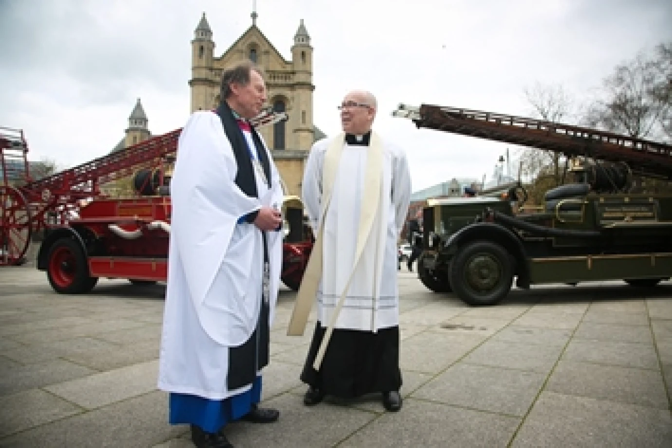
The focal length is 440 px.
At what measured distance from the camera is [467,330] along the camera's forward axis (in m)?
4.42

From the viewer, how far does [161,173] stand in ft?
24.7

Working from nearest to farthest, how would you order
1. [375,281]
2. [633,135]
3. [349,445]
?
[349,445], [375,281], [633,135]

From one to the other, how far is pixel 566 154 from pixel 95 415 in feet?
34.5

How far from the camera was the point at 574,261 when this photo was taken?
6.21 m

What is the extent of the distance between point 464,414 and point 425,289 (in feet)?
18.6

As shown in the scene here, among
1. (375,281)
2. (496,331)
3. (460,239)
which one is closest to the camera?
(375,281)

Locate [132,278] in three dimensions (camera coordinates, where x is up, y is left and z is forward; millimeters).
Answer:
(-863, 3230, 6984)

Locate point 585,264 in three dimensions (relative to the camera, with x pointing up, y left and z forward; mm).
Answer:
(-576, -3530, 6230)

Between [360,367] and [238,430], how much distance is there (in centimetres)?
75

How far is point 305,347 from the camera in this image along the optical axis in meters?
3.80

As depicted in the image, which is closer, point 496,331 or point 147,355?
point 147,355

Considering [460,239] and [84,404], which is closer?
[84,404]

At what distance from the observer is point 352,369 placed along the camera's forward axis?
2512 millimetres

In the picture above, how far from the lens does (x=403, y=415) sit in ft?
7.64

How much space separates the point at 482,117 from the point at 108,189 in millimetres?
25118

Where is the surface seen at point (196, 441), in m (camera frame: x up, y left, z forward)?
(-0.99, 0.63, 1.99)

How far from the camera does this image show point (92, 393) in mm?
2688

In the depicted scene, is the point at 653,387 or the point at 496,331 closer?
the point at 653,387

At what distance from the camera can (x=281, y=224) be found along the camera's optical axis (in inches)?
91.5

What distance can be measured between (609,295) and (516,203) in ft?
6.60

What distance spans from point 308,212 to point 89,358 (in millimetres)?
2206

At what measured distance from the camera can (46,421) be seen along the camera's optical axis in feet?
7.38
